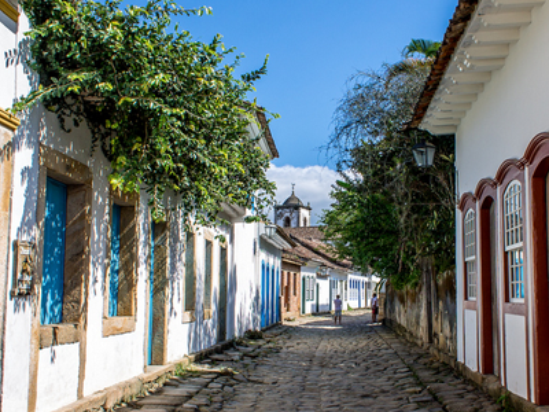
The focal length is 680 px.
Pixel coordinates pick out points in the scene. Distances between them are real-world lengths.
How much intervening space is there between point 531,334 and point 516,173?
5.46 feet

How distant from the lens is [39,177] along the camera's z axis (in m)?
6.06

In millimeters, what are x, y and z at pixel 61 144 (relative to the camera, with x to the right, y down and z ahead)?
(-1965, -563, 6526)

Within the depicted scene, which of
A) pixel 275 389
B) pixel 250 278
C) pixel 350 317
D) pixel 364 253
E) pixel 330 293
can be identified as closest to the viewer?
pixel 275 389

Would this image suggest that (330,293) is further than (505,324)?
Yes

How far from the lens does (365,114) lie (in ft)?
42.1

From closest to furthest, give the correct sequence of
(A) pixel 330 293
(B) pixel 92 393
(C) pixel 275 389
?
1. (B) pixel 92 393
2. (C) pixel 275 389
3. (A) pixel 330 293

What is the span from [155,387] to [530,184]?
532 cm

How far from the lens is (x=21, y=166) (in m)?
5.73

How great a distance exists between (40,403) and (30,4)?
132 inches

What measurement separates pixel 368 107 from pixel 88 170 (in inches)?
272

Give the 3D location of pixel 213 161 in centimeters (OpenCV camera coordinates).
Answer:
(-66, -48, 751)

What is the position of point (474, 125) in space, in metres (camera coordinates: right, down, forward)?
(2.75, -1.11, 9.17)

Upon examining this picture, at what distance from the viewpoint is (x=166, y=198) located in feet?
32.7

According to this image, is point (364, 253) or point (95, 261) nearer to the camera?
point (95, 261)

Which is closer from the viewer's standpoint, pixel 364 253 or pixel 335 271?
pixel 364 253

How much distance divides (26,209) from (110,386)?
2.66 m

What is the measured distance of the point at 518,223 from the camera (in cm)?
711

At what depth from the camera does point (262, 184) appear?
9427 millimetres

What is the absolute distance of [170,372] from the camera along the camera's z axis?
975 centimetres

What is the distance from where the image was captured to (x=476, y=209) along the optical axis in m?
8.85

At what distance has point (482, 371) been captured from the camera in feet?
27.3

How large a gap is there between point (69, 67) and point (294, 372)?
6.45m
